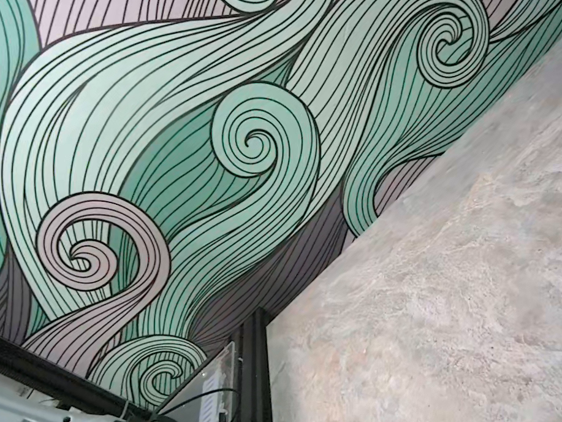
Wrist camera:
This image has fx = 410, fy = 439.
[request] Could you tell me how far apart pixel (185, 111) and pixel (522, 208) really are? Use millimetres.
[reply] 437 mm
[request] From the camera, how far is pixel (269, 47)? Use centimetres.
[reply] 57.0 cm
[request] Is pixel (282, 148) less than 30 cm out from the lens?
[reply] Nope
